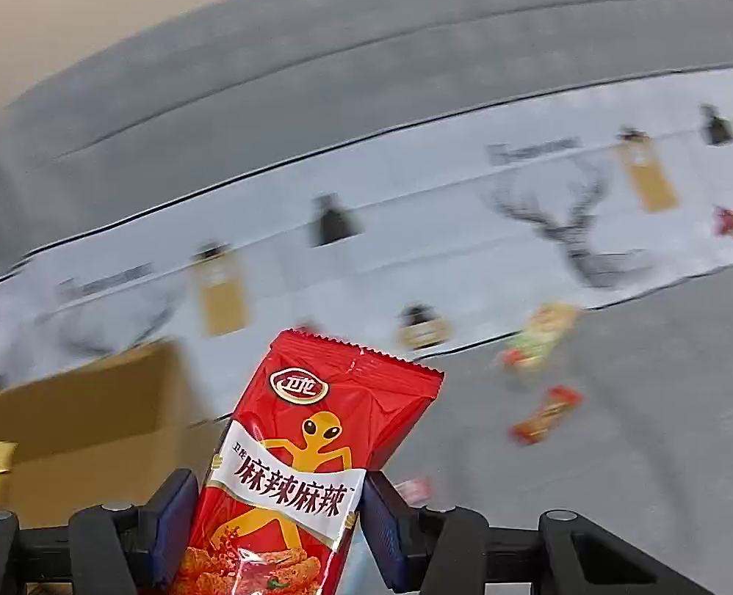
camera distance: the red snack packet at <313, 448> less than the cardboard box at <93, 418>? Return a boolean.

true

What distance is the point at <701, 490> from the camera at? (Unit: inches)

around 14.7 inches

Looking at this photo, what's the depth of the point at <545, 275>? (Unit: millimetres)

around 665 millimetres

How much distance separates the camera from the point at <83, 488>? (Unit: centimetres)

around 49.7 centimetres

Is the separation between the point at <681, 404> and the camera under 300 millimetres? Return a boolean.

false

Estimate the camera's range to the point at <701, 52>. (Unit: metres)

around 0.700 metres

